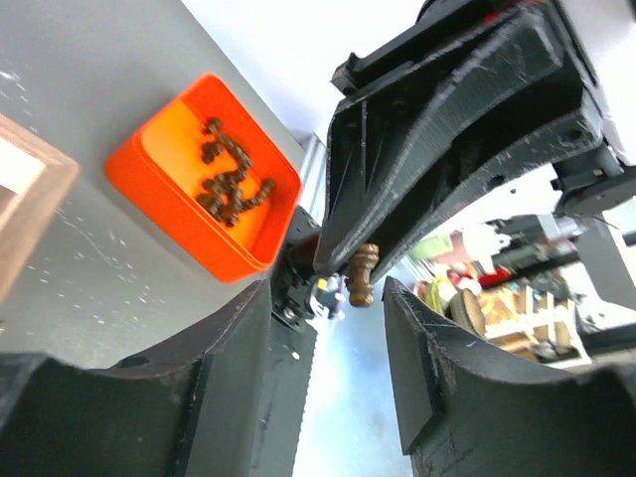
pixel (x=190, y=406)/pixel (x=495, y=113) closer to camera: pixel (x=190, y=406)
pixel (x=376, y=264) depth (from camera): 178 millimetres
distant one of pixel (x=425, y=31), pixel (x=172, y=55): pixel (x=172, y=55)
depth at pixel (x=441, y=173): 174 millimetres
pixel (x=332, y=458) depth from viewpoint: 465 millimetres
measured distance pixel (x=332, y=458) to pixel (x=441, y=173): 415 millimetres
